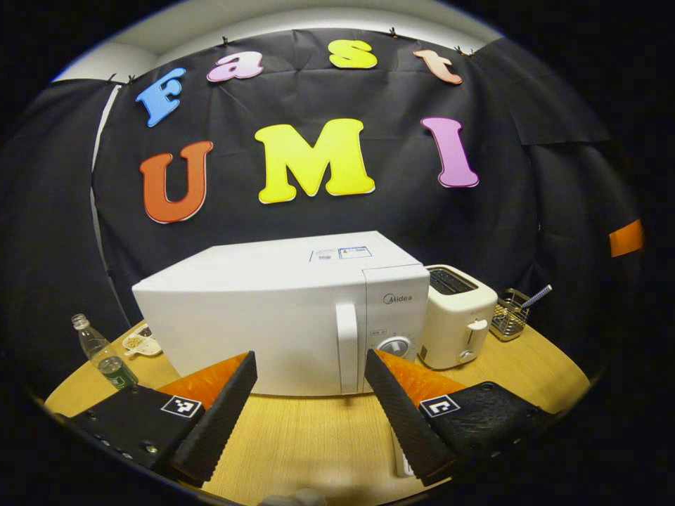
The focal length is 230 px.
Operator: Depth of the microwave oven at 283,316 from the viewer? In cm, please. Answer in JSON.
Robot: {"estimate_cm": 23.1}
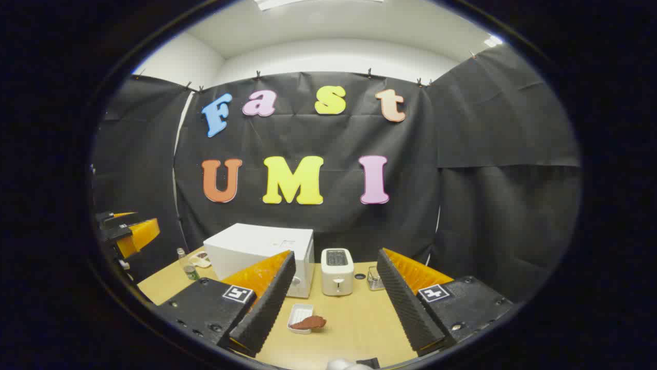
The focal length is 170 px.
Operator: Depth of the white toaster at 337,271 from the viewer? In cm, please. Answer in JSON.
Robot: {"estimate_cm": 52.5}
